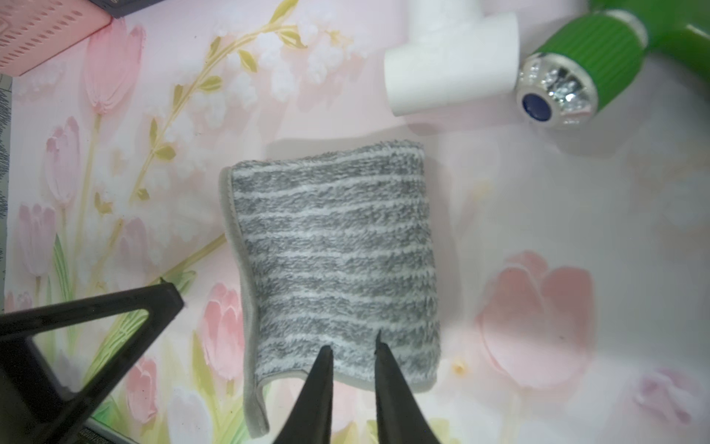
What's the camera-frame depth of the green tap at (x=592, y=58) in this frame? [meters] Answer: Approx. 0.10 meters
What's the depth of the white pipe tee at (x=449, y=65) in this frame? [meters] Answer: Approx. 0.12 meters
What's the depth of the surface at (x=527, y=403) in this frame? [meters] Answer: Approx. 0.13 meters
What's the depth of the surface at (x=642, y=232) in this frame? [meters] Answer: Approx. 0.12 meters
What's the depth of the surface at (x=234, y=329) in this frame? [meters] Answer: Approx. 0.21 meters
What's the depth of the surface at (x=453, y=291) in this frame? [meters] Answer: Approx. 0.15 meters
